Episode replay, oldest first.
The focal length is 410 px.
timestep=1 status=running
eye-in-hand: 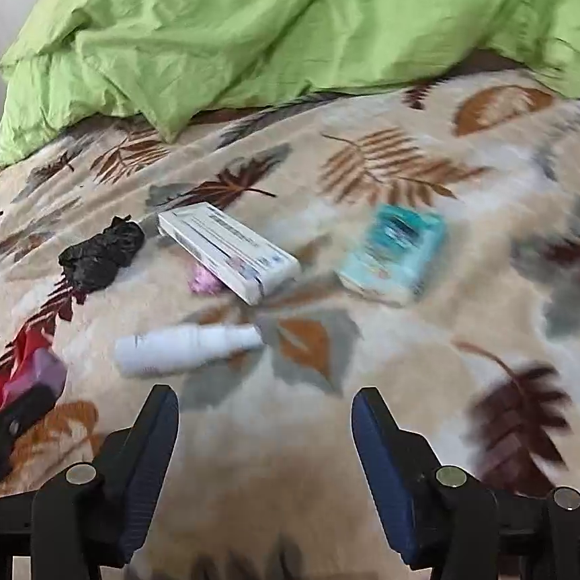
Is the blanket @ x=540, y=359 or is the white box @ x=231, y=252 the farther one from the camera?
white box
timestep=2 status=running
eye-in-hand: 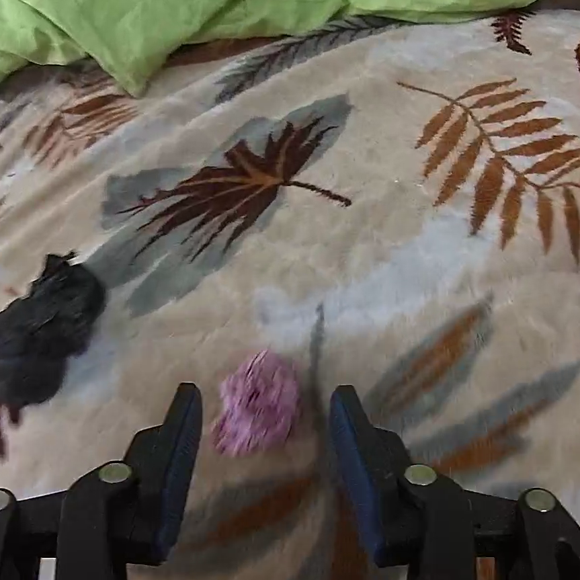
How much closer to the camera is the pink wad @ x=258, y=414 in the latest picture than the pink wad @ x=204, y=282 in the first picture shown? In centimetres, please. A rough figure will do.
17
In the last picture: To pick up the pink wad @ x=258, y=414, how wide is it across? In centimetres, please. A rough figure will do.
3
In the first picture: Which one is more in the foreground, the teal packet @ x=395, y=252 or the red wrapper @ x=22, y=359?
red wrapper
